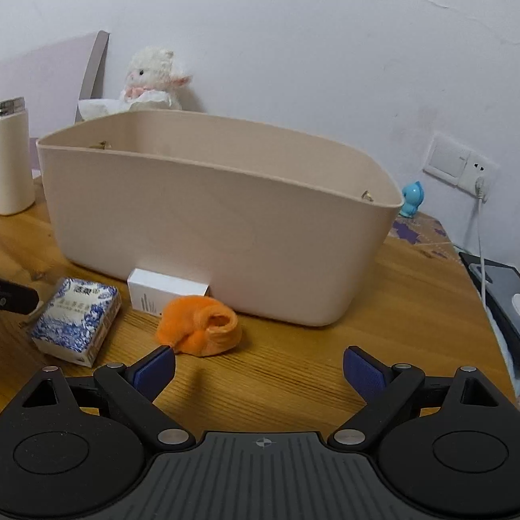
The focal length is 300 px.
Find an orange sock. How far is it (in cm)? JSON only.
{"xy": [201, 326], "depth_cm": 17.1}
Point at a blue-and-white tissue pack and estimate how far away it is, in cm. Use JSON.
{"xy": [77, 315], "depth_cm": 16.7}
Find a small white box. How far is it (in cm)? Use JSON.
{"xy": [165, 294], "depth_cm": 19.2}
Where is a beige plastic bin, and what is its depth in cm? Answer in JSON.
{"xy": [201, 223], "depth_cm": 17.0}
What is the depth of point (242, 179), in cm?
14.8
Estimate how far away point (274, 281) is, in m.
0.193
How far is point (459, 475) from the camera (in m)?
0.039
